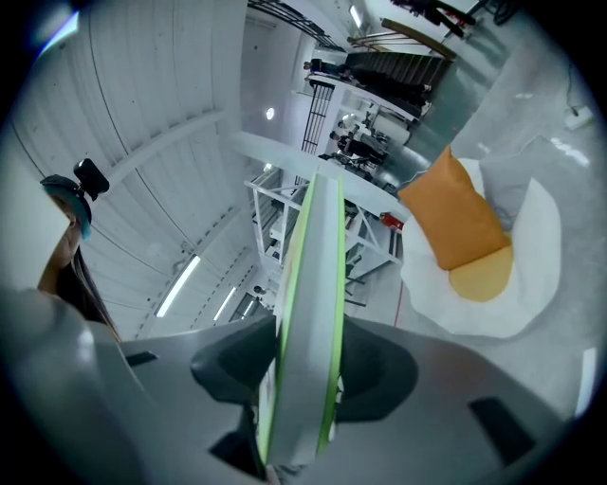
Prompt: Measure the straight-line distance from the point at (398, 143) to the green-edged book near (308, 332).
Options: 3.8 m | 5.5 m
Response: 3.8 m

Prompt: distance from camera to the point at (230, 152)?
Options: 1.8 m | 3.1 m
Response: 1.8 m

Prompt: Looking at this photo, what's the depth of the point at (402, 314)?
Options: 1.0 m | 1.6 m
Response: 1.0 m

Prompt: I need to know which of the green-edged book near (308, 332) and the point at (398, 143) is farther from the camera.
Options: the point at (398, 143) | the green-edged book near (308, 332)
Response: the point at (398, 143)

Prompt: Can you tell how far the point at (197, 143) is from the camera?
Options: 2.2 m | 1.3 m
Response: 1.3 m

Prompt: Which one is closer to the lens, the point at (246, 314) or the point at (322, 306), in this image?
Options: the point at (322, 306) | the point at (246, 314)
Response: the point at (322, 306)

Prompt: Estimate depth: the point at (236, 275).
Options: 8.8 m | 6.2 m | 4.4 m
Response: 4.4 m

